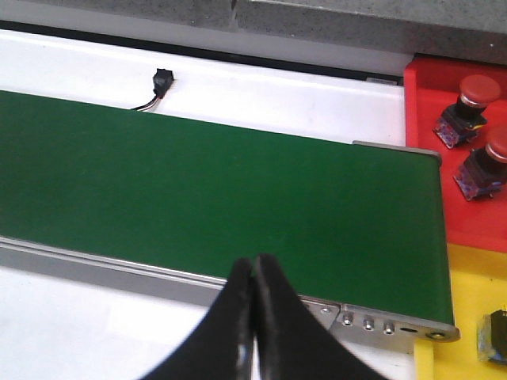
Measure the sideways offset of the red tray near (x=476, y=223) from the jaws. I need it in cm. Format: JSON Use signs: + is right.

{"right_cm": 21.8}

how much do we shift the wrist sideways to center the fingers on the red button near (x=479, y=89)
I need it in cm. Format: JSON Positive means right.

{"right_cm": 22.4}

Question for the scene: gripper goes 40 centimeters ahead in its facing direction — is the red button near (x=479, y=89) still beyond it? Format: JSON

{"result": false}

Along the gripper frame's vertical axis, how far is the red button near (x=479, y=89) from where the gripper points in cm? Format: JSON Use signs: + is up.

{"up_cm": 2.1}

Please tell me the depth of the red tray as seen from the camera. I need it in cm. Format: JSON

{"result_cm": 38.3}

